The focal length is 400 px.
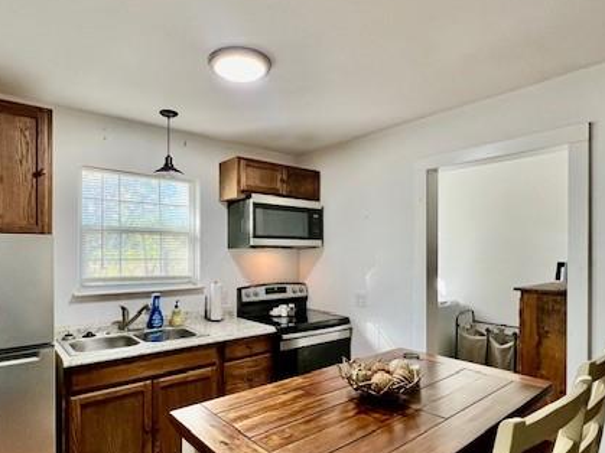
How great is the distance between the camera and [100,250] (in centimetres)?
282

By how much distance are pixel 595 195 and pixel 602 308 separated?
1.89 feet

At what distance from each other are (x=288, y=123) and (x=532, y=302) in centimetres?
213

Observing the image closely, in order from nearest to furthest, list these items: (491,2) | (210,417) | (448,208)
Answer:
(210,417)
(491,2)
(448,208)

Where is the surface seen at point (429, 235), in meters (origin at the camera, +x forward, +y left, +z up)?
(2.90, -0.91, -0.08)

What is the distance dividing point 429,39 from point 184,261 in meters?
2.35

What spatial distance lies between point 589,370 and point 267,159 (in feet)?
10.2

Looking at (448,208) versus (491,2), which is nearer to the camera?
(491,2)

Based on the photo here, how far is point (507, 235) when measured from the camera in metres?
4.51

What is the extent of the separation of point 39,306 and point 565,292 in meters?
3.05

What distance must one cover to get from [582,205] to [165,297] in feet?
9.14

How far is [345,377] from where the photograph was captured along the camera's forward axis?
1590 mm

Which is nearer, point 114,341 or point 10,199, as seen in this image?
point 10,199

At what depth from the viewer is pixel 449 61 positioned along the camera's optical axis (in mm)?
2114

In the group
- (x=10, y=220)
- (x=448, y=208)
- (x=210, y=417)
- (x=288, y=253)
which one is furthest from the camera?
(x=448, y=208)

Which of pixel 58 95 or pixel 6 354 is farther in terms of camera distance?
pixel 58 95

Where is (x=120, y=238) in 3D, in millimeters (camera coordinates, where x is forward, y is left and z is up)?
(2929, 1354, -99)

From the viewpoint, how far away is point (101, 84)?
91.7 inches

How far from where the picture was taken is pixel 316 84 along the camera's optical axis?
2382 millimetres

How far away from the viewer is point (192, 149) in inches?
131

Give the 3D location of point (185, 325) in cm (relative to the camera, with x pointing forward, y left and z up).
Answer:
(297, 89, -76)

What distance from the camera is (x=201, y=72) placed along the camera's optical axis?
2.20m

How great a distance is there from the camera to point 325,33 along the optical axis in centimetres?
185
